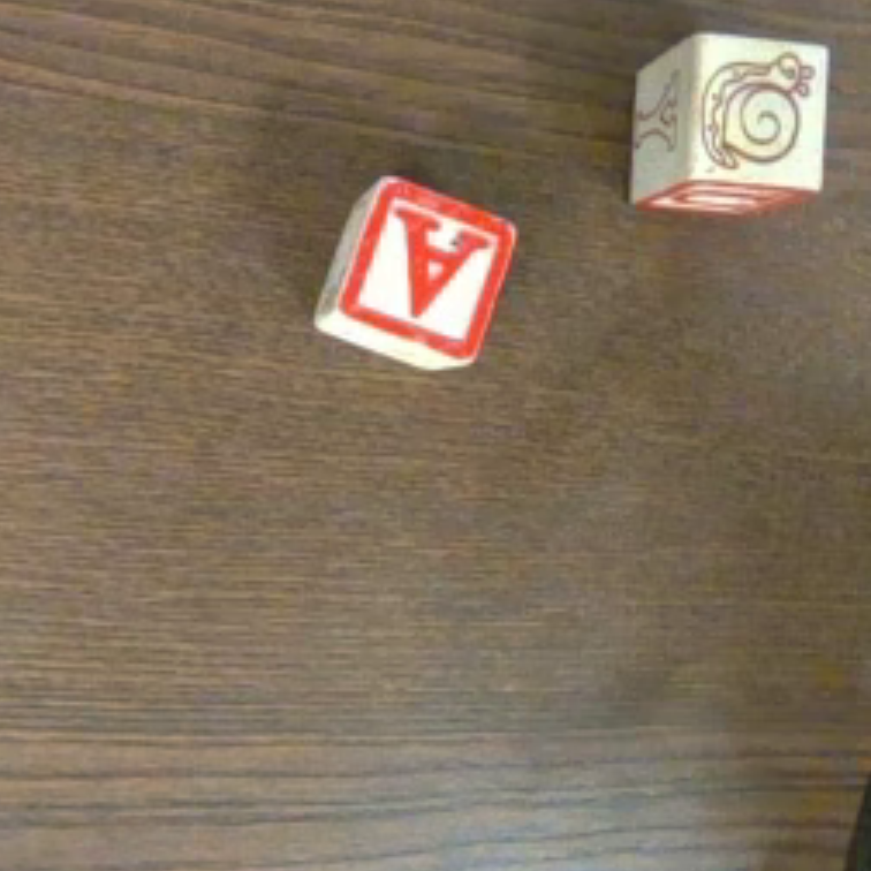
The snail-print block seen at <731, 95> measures 1.5 inches across.
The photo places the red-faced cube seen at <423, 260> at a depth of 8.8 inches.
